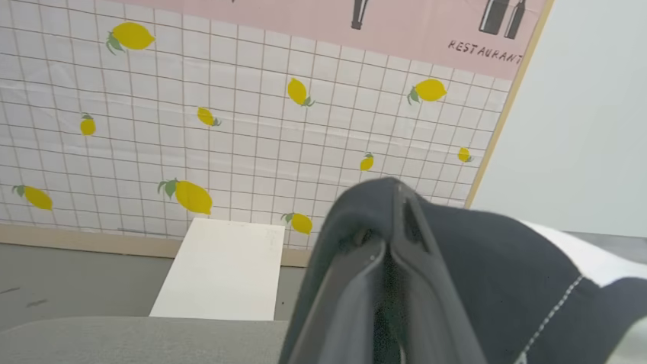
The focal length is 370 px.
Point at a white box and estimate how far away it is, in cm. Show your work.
Position in the image: (221, 268)
Edge pixels: (170, 266), (278, 277)
Size in the image = sqrt((278 - 170)^2 + (277 - 266)^2) = 109 px
Actual size ≈ 21.8 cm
Depth = focal length * actual size / size in the image = 370 * 21.8 / 109 = 74.0 cm
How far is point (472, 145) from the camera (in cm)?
89.0
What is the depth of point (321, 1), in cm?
68.3
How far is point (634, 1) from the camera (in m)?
0.972
